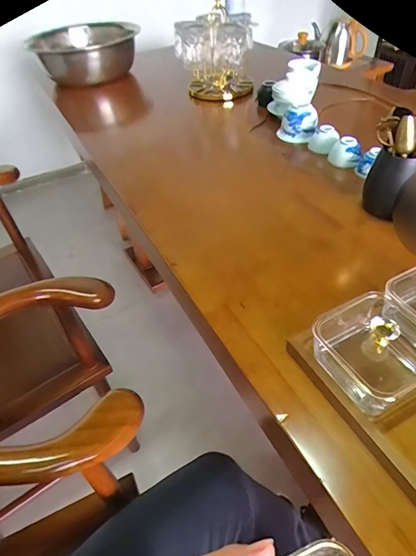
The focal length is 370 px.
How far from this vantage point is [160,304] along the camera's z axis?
161.6cm

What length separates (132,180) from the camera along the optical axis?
1.474m

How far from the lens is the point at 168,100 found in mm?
1371

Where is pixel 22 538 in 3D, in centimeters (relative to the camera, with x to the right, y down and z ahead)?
(-27.3, 38.4, 54.4)

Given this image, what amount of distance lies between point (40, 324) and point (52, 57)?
0.876 meters

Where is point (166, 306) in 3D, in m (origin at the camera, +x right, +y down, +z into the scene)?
(-0.181, 0.123, 1.621)

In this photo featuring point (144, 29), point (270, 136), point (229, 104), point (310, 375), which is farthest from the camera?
point (144, 29)

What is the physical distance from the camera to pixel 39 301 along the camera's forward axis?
585 millimetres

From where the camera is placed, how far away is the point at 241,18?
97.9 cm

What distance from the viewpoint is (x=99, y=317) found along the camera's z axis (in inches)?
56.25

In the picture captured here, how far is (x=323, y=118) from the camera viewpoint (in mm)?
919

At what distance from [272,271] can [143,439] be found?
812 mm

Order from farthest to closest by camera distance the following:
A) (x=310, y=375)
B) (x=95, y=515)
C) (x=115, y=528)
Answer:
(x=95, y=515), (x=115, y=528), (x=310, y=375)

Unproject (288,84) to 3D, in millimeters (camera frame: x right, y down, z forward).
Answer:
(181, -433, 828)

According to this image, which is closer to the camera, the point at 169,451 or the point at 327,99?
the point at 327,99

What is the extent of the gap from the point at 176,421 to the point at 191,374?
0.159 meters

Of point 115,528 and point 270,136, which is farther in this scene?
point 270,136

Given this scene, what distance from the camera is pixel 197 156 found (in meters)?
1.127

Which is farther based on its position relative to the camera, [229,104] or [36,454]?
[229,104]

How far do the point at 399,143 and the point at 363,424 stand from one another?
0.381 meters

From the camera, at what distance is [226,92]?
1.020 metres

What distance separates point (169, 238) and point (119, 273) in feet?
3.742

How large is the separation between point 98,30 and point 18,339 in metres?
1.048
